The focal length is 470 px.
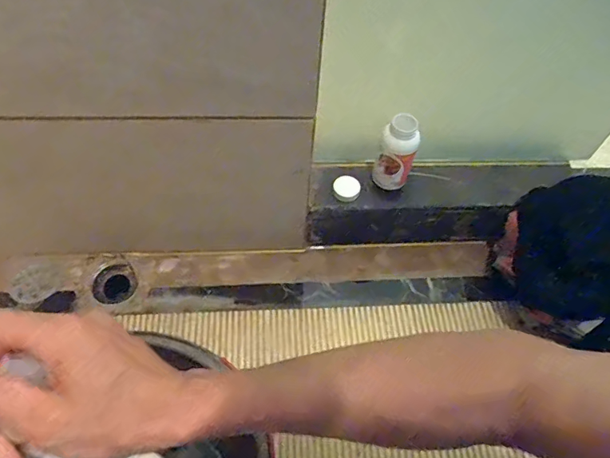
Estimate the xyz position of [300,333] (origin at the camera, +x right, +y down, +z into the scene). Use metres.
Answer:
(-0.006, 0.144, 0.642)

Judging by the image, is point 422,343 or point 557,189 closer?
point 422,343

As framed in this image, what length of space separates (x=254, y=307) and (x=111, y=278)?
0.213 m

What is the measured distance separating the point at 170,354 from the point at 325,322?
252 mm

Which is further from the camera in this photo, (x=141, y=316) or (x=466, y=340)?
(x=141, y=316)

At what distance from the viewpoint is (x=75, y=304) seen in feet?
2.172

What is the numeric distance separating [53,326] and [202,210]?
1.404 feet

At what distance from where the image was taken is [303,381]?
0.290 m

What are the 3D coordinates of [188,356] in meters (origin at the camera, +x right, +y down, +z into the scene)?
(-0.112, 0.123, 0.447)

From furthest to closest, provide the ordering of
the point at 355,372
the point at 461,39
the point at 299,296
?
the point at 299,296 > the point at 461,39 > the point at 355,372

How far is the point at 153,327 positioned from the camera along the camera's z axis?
627mm

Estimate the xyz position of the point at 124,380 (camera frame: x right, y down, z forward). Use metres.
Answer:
(-0.097, 0.082, 0.251)

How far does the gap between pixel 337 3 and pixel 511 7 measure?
0.790 ft

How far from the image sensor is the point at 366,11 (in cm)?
47.7

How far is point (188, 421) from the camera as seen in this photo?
0.827 feet

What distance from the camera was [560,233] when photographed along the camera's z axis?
0.622 m

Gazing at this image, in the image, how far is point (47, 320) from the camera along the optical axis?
0.822 ft

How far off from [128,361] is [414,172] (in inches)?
20.05

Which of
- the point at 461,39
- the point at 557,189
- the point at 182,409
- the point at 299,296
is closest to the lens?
the point at 182,409

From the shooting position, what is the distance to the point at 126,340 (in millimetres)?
271

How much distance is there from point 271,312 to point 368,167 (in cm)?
24.3

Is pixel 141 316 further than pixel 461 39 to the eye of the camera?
Yes

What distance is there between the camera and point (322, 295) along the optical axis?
68.0 centimetres
